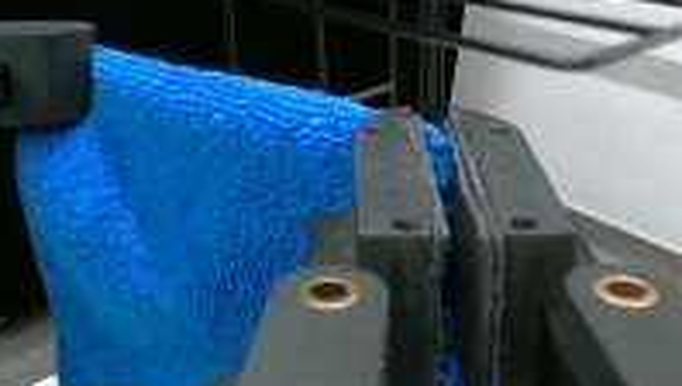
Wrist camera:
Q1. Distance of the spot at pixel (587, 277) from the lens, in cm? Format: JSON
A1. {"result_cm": 7.3}

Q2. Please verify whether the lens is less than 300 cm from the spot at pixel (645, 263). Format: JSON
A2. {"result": true}

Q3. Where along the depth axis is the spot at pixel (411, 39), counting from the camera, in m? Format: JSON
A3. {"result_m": 1.512}

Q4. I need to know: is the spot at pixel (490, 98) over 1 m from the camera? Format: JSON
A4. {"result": true}

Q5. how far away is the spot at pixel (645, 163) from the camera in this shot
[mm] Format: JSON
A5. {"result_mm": 1553}

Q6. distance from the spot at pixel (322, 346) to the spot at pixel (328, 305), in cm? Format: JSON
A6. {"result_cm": 0.7}

